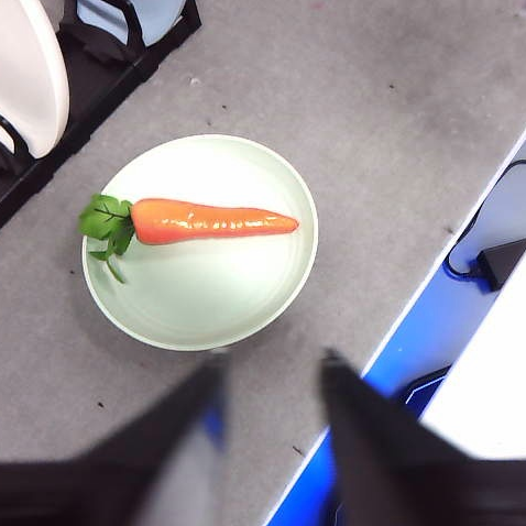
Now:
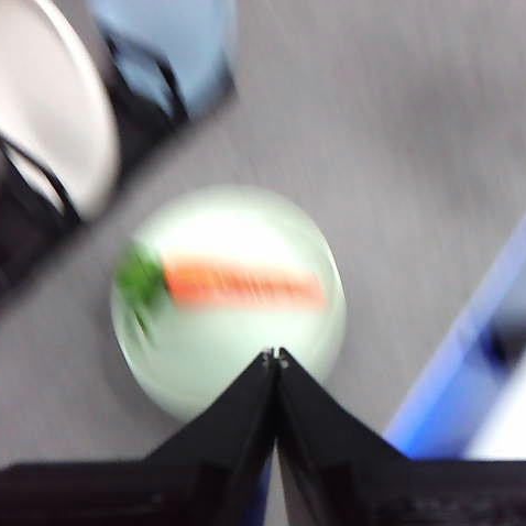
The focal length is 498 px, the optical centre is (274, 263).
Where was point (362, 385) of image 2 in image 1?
[345, 319]
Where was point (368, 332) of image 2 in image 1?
[349, 266]
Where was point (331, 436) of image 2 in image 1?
on the gripper
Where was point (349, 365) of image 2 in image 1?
[331, 300]
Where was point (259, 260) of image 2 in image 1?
[232, 198]
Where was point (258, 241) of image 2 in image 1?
[230, 178]
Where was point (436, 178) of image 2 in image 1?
[416, 100]
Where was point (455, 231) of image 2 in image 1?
[437, 155]
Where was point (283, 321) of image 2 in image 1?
[261, 260]
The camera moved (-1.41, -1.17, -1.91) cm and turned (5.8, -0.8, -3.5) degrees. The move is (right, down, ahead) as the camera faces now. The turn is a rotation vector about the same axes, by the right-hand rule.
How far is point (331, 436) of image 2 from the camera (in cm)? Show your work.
Same point in image 1: it moves with the camera, so can't triangulate
Depth by eye ≈ 8.6 cm
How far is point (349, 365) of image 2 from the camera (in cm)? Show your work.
Same point in image 1: (331, 300)
Lens distortion: small
With the camera's turn undone = (331, 300) rotated by (-5.8, 0.8, 3.5) degrees = (335, 355)
Parallax in x = 335 − 349 = -14 px
Pixels from centre = 335 − 274 = 61 px
Depth = (focal length × move right − pixels from centre × move ahead) / parallax = (498 × (-1.41) − 61 × (-1.91)) / (-14) = (-702.18 − (-116.51)) / (-14) = -585.67 / (-14) = 41.8 cm
